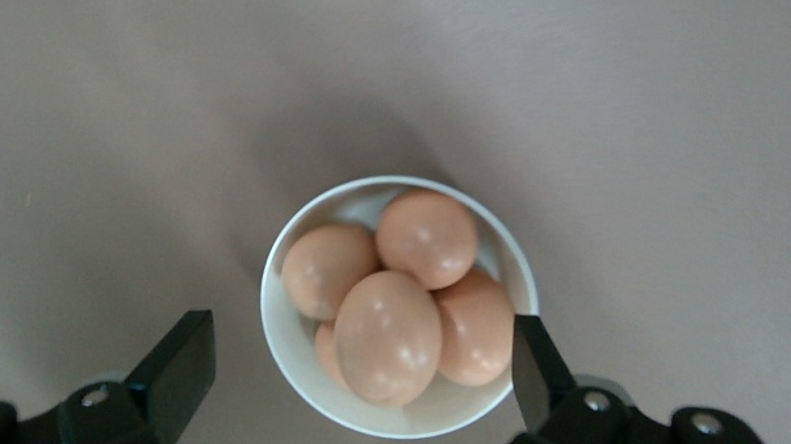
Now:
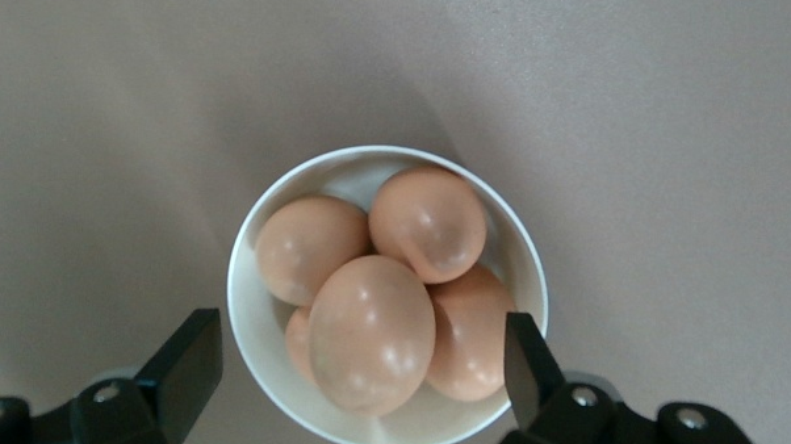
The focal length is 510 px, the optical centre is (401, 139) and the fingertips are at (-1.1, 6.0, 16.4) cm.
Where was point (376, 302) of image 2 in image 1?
[389, 310]
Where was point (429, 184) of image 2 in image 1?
[425, 205]
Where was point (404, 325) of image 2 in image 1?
[414, 327]
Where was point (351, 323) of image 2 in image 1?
[370, 331]
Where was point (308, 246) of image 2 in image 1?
[326, 268]
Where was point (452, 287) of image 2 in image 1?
[453, 290]
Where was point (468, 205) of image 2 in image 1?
[461, 220]
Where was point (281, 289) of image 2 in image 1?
[308, 307]
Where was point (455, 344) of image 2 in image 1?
[460, 339]
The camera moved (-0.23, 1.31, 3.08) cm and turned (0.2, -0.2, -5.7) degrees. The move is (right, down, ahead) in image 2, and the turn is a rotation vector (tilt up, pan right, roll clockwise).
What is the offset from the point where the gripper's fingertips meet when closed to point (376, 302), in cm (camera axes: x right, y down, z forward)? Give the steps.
Same point in image 1: (389, 310)
Lens distortion: small
Without the rotation = (389, 310) rotated by (-0.2, 0.2, 5.7) degrees = (374, 310)
Disparity in y = 310 − 302 = 8 px, too small to triangulate
Depth by eye ≈ 16.0 cm
Right of the camera = (x − centre x) × depth / focal length = (376 − 401) × 16.0 / 510 = -0.8 cm
Down from the camera = (y − centre y) × depth / focal length = (302 − 139) × 16.0 / 510 = 5.1 cm
From the fingertips = (right, down, depth) − fingertips = (-0.8, 5.1, 16.0) − (-1.1, 6.0, 16.4) = (0.3, -0.9, -0.4) cm
Is that point where the fingertips would close? yes
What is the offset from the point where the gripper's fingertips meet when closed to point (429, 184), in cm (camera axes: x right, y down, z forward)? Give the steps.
Same point in image 1: (425, 205)
Lens distortion: small
Without the rotation = (425, 205) rotated by (-0.2, 0.2, 5.7) degrees = (420, 209)
Disparity in y = 209 − 184 = 25 px
Pixels from centre = 209 − 139 = 70 px
Depth = (focal length × move down − pixels from centre × move ahead) / disparity = (510 × 1.31 − 70 × 3.08) / 25 = (668.1 − 215.6) / 25 = 452.5 / 25 = 18.1 cm
Right of the camera = (x − centre x) × depth / focal length = (429 − 401) × 18.1 / 510 = 1.0 cm
Down from the camera = (y − centre y) × depth / focal length = (184 − 139) × 18.1 / 510 = 1.6 cm
From the fingertips = (right, down, depth) − fingertips = (1.0, 1.6, 18.1) − (-1.1, 6.0, 16.4) = (2.1, -4.4, 1.7) cm
Is that point where the fingertips would close? no
